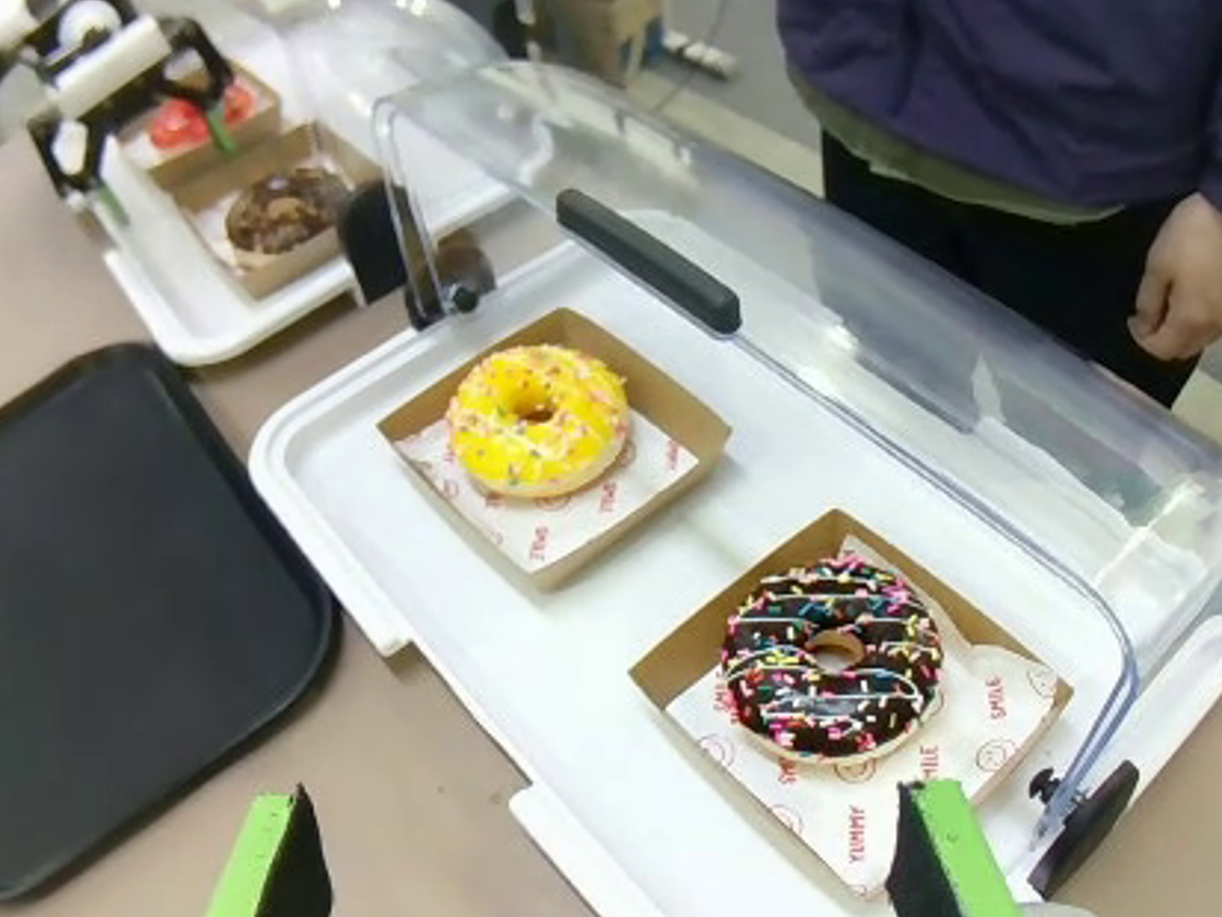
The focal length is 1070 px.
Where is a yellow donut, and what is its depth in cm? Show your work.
Location: (539, 412)
Edge pixels: (448, 421), (625, 421)
Span in pixels = 625 - 448 = 177 px
Real span ≈ 9.2 cm
Distance from the camera = focal length × real span / span in pixels = 1070 × 9.2 / 177 = 55.6 cm
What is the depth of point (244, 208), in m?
0.709
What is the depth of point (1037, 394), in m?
0.348
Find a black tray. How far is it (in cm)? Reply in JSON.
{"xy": [93, 613], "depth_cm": 52.8}
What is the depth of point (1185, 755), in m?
0.429
